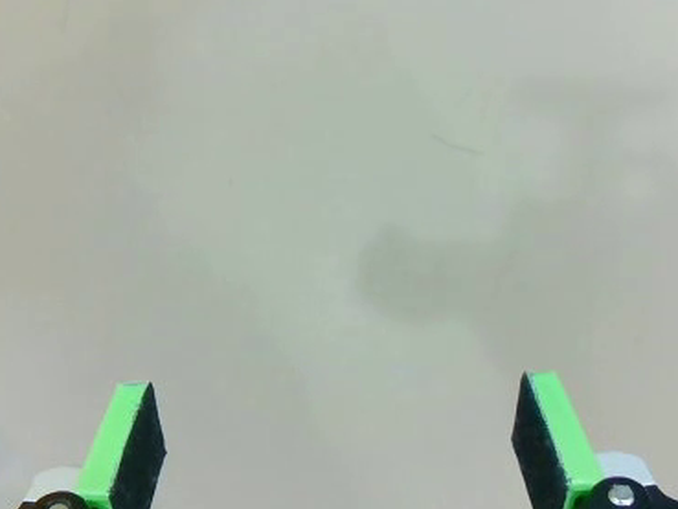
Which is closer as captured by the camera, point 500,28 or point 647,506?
point 647,506

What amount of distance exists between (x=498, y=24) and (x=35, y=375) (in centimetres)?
36.1

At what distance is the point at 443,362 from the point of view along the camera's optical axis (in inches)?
14.25

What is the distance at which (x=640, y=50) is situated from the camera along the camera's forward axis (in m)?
0.334

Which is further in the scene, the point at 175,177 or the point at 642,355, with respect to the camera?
the point at 175,177

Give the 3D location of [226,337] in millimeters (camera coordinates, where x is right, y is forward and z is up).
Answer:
(-65, 382, -48)

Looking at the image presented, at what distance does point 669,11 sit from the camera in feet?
1.078

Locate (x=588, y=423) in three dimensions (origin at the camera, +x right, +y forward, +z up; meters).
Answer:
(0.139, 0.349, -0.096)

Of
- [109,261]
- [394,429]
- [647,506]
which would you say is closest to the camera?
[647,506]

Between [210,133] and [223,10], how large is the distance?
2.94 inches

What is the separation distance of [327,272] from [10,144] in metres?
0.230

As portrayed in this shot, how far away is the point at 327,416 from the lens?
0.375 metres

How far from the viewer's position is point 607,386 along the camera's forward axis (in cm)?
34.7

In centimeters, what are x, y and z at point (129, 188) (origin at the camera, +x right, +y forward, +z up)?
(-12.6, 38.8, 3.9)

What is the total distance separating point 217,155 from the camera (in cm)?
37.8

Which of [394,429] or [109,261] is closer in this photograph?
[394,429]

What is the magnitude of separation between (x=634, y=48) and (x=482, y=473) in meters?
0.253

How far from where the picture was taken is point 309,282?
37.2 cm

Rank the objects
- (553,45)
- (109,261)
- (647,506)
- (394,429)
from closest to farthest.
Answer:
(647,506) → (553,45) → (394,429) → (109,261)

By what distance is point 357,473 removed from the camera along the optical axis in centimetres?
37.4

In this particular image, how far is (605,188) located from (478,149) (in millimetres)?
73

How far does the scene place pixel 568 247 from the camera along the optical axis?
347mm

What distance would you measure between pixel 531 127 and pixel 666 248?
10.1cm
